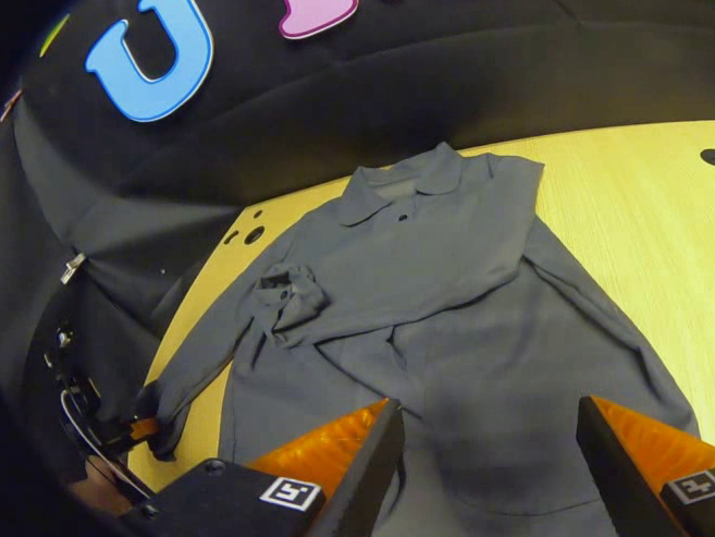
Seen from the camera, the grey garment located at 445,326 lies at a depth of 33 centimetres.
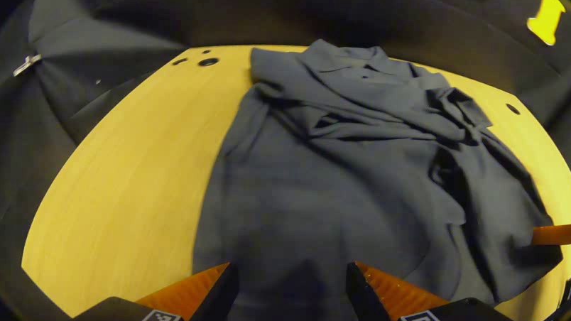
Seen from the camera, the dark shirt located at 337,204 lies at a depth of 20 centimetres.
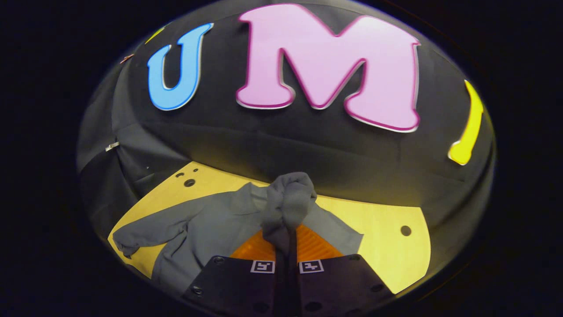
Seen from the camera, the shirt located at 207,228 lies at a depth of 31 centimetres.
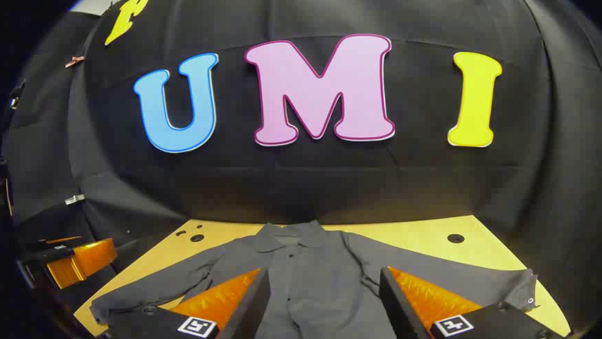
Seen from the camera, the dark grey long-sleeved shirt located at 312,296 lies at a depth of 37 centimetres.
